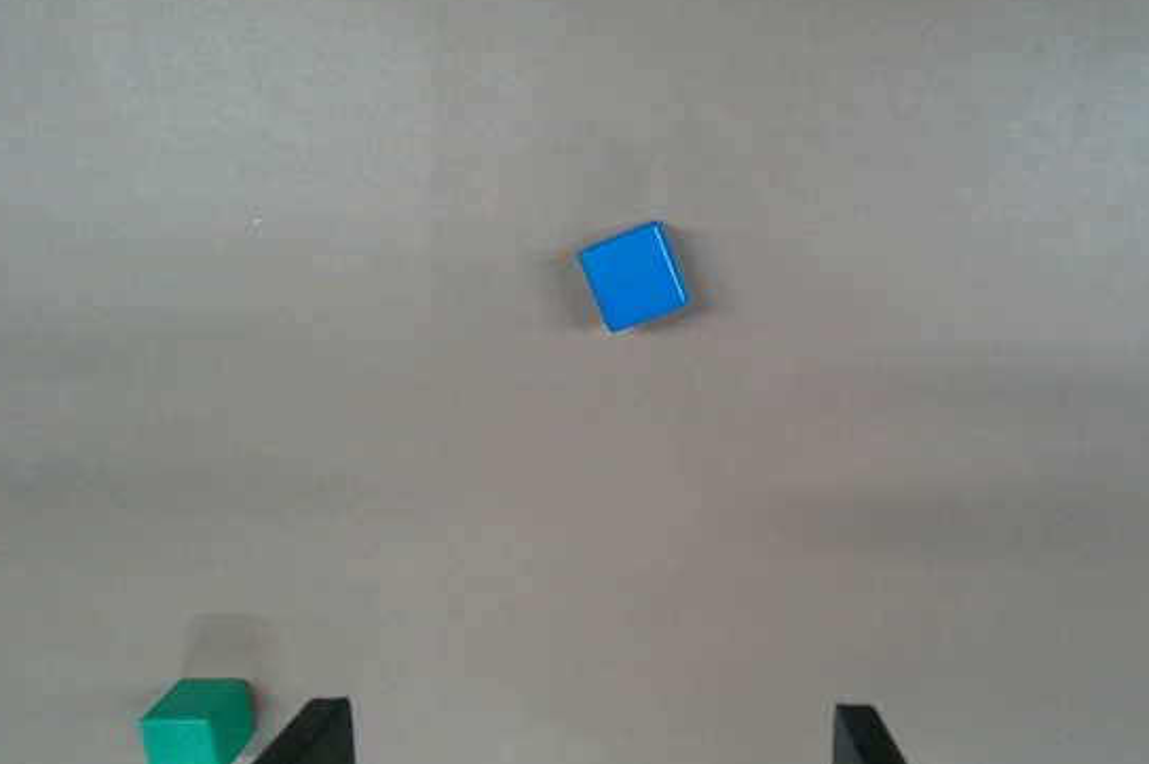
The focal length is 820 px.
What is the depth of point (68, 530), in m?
0.560
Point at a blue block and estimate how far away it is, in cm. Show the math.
Location: (634, 275)
Endpoints: (618, 235), (652, 322)
Size in pixels = √((652 − 618)² + (322 − 235)²) = 93 px
True size ≈ 5.2 cm
Depth = focal length × true size ÷ size in pixels = 820 × 5.2 ÷ 93 = 45.8 cm
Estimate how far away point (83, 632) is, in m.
0.582
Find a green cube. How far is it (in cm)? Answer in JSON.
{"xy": [199, 727], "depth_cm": 54.9}
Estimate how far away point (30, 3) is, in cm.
47.0
